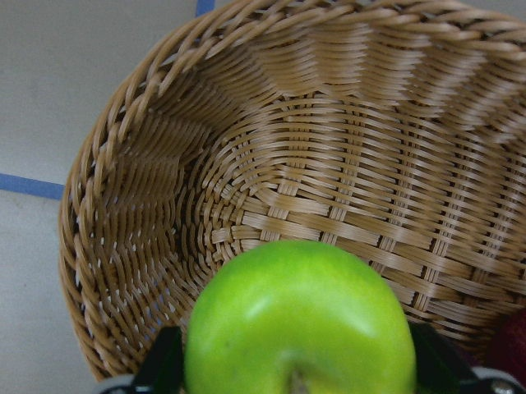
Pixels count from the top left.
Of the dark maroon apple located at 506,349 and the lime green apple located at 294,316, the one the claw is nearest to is the lime green apple.
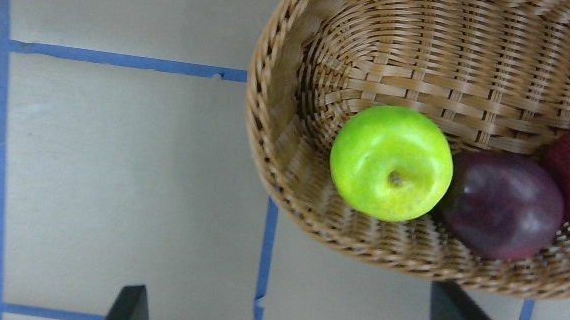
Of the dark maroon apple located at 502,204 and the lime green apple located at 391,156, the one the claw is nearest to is the lime green apple.
